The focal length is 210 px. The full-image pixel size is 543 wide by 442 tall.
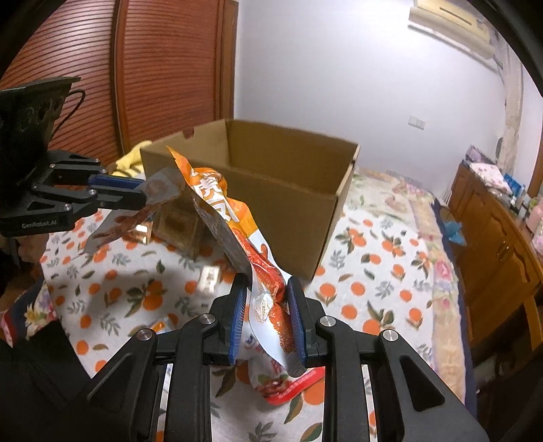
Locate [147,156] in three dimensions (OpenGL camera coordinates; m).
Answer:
(-0.183, 0.106, -0.273)

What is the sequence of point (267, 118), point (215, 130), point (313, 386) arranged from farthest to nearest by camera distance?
point (267, 118)
point (215, 130)
point (313, 386)

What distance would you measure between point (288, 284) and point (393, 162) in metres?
2.157

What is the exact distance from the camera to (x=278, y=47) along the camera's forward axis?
1.544m

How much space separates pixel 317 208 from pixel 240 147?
13.26 inches

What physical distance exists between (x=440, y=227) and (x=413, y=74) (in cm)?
145.3

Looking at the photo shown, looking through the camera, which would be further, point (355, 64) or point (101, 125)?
point (355, 64)

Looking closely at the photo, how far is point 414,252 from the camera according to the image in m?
0.297

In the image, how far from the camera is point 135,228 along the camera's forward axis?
280mm

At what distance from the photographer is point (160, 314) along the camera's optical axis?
201 millimetres

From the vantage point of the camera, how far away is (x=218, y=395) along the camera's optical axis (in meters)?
0.140

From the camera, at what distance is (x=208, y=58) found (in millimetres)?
928

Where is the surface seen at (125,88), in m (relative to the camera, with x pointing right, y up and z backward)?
(-0.609, 0.594, -0.603)

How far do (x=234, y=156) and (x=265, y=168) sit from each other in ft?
0.281

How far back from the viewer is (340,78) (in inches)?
59.37

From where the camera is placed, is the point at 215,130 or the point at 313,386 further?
the point at 215,130

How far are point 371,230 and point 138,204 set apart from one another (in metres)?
0.353

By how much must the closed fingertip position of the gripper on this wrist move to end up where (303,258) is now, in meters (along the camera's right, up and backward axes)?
(0.042, -0.002, -0.106)

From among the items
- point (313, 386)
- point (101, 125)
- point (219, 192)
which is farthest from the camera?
point (101, 125)

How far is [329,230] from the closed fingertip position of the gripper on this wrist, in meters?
0.098

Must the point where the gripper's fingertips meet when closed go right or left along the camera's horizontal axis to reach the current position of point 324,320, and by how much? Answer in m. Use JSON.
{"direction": "right", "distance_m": 0.022}

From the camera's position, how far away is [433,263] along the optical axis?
2.080 ft

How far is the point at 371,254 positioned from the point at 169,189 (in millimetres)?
289

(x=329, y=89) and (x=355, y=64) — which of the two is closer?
(x=355, y=64)

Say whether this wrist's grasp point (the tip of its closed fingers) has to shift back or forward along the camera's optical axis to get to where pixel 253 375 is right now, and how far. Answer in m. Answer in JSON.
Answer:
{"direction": "forward", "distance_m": 0.023}

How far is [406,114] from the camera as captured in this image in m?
1.411

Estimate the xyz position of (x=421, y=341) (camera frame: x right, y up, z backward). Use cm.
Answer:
(19.1, -14.1, -17.3)
